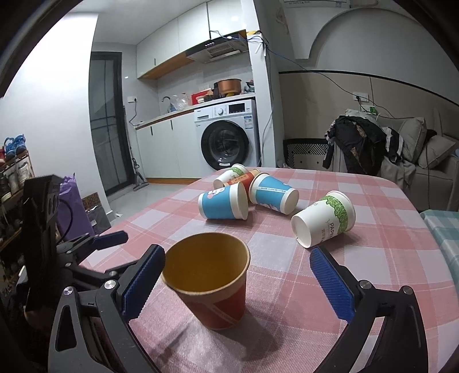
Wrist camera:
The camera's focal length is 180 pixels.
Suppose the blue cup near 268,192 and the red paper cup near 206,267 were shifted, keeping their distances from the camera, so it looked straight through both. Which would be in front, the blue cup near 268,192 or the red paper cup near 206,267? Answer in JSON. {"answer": "the red paper cup"}
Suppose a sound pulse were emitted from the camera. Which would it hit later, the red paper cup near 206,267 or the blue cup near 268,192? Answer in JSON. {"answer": "the blue cup"}
